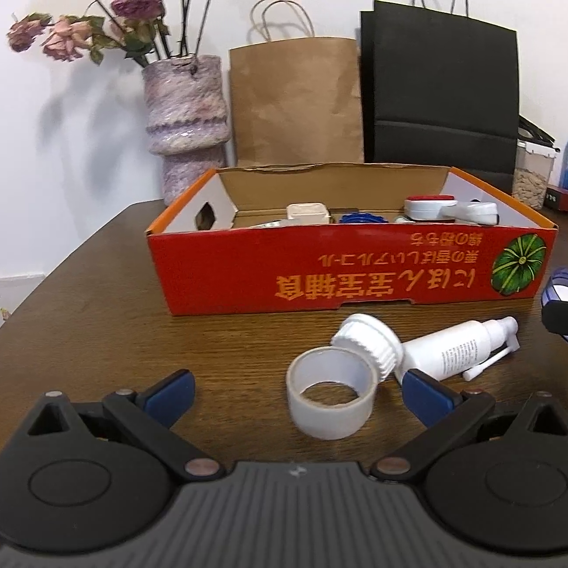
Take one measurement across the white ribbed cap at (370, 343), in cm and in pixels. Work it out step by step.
Actual size ≈ 3.9 cm
Edge pixels: (342, 322), (398, 365)
Apparent size = sqrt((398 - 342)^2 + (365 - 322)^2) = 71 px
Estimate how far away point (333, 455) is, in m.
0.143
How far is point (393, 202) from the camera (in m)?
0.422
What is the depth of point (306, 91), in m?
0.426
